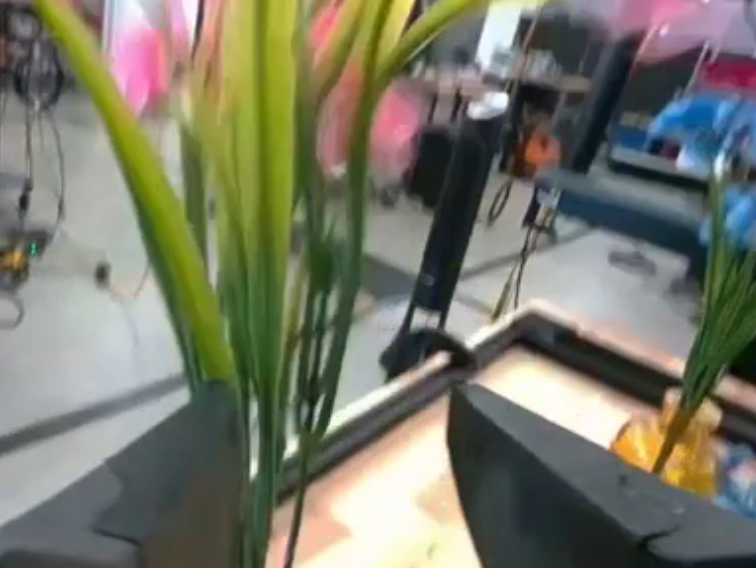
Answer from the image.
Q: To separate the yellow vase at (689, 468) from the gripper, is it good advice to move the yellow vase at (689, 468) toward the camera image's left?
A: No.
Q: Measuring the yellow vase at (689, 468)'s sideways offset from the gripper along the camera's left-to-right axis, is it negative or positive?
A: Positive.
